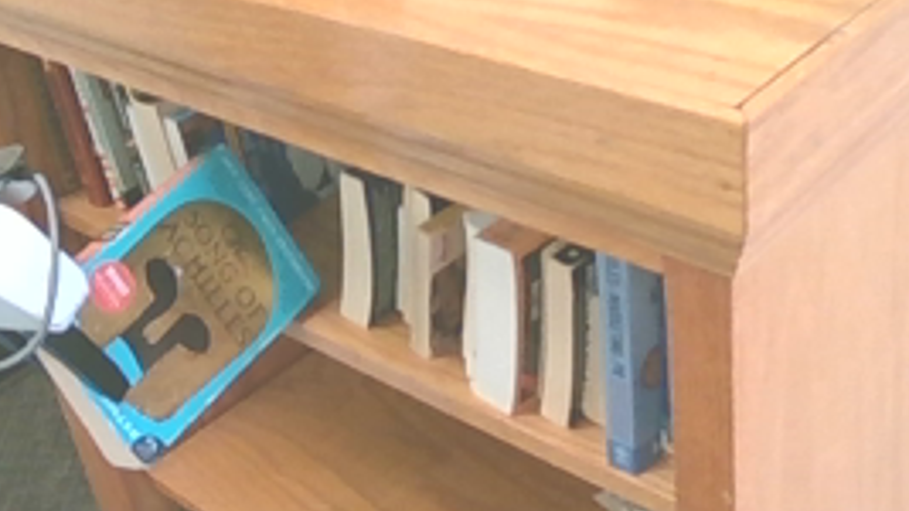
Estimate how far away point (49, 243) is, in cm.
76.2
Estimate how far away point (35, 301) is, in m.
0.755
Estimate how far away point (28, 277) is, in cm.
75.3
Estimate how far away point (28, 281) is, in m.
0.753
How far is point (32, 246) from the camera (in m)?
0.756
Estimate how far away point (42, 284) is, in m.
0.758
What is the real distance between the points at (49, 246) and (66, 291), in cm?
2.7
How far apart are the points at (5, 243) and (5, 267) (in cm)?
1.3
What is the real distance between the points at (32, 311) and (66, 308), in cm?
2.0
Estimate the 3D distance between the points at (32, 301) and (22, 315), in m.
0.029
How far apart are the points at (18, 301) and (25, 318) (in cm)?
3.3
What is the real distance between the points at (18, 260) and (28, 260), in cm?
0.6
